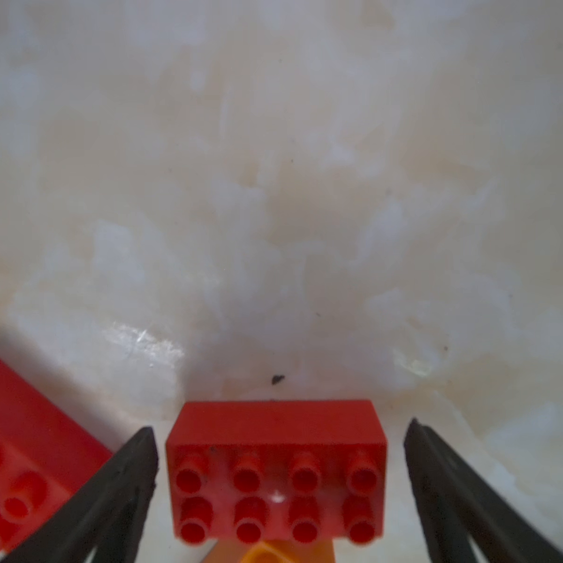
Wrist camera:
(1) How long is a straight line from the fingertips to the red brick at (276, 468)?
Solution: 0.7 cm
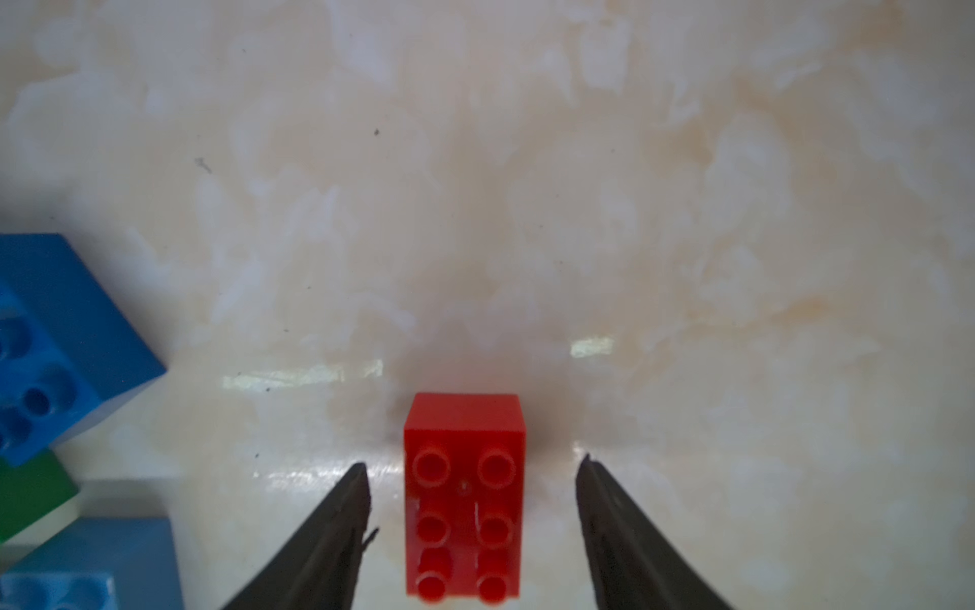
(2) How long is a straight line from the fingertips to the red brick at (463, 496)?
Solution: 1.3 cm
